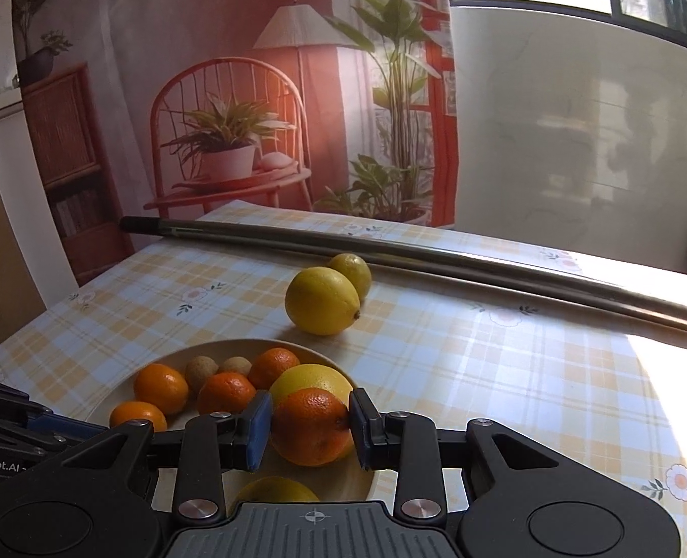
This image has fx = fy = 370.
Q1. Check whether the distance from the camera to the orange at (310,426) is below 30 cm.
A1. Yes

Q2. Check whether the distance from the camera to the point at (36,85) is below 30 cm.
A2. No

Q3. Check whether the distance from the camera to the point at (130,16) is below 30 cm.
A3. No

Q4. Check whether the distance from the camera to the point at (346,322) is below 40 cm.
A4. Yes

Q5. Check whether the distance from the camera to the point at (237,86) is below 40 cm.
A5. No

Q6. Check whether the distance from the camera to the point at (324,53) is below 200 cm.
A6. Yes

